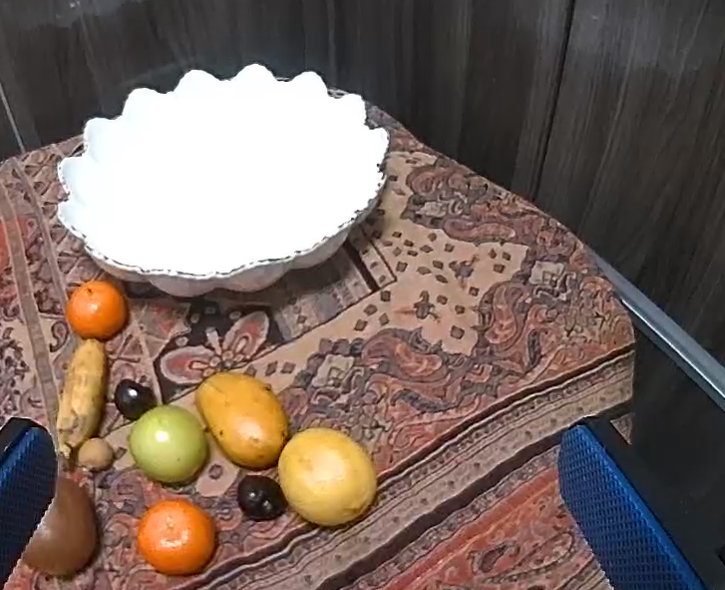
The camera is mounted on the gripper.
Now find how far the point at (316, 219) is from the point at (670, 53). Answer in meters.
The 3D distance between the point at (670, 53) and the point at (316, 219) comes to 0.327 m.
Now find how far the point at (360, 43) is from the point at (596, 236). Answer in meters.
The 3D distance between the point at (596, 236) and the point at (360, 43) comes to 0.402 m.
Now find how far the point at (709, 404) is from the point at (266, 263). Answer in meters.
The 3D distance between the point at (266, 263) and the point at (709, 404) comes to 0.428 m.
